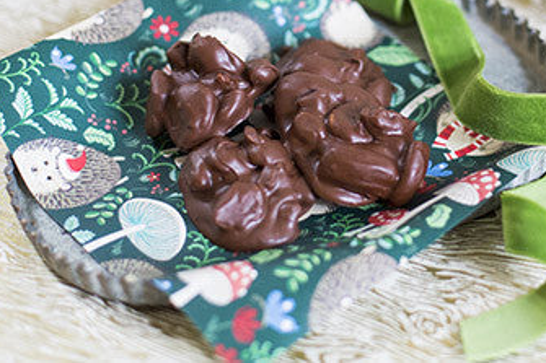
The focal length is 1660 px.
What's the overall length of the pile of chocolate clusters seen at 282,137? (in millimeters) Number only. 93
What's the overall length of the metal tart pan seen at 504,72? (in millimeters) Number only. 202
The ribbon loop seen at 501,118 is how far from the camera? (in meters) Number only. 0.571
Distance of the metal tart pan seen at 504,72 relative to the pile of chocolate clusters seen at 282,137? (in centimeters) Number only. 10.1
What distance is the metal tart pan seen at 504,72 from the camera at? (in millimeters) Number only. 619
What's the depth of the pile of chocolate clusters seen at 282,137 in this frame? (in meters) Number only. 0.558
